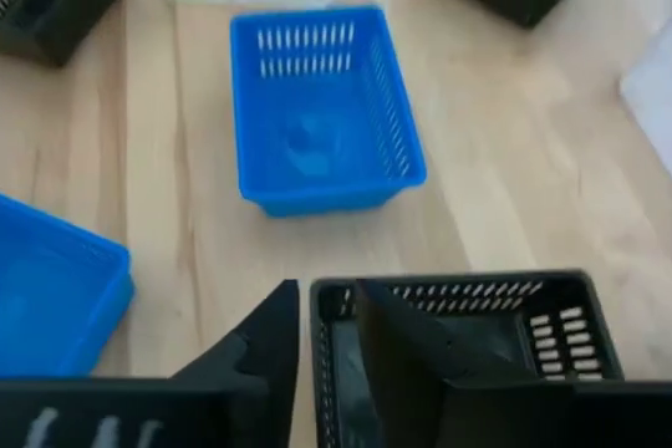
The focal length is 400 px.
Ignoring the half of the frame that the part of the blue basket at pixel column 10, row 288 is missing from, which half remains to look at, right or left? Left
If you read the photo like a line of Hebrew text, does the black basket at pixel column 528, row 312 come before or after the middle? Before
